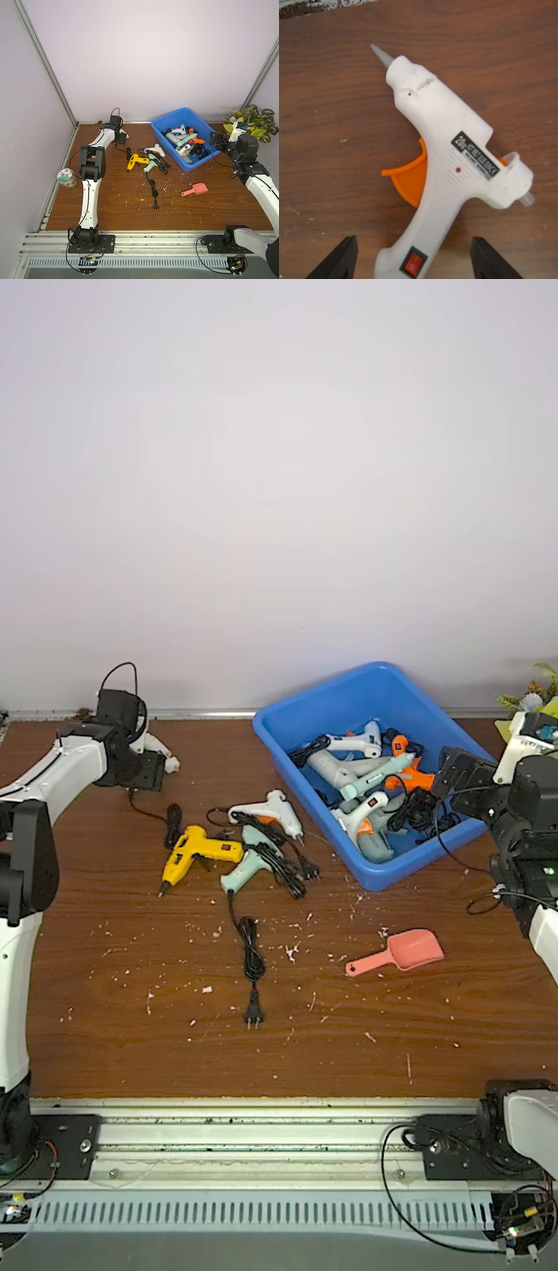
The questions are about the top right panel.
What vertical offset, in the gripper frame, lies between the white hot melt glue gun seen at (440, 135) and the gripper's approach axis, in metres?
Answer:
Nudge it 0.055 m up.
Sideways adjustment for the white hot melt glue gun seen at (440, 135), in metres?
Answer:
0.017 m right, more or less.
Along the approach vector, what's the offset from the TCP to the white hot melt glue gun seen at (440, 135), in metres?
Answer:
0.020 m.
